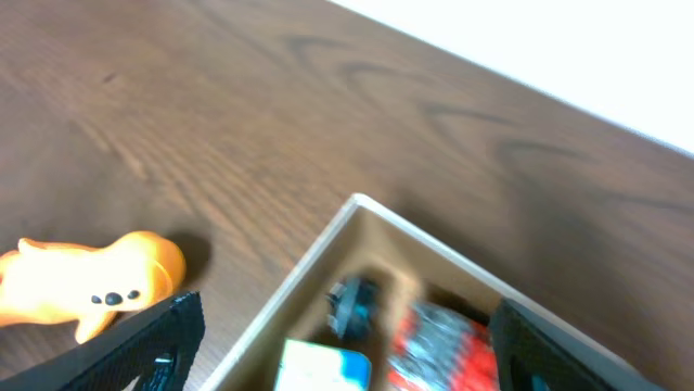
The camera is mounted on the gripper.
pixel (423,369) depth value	23 cm
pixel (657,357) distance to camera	29 cm
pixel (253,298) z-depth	32 cm
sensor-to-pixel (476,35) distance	40 cm
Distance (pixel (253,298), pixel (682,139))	46 cm
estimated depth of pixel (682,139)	36 cm
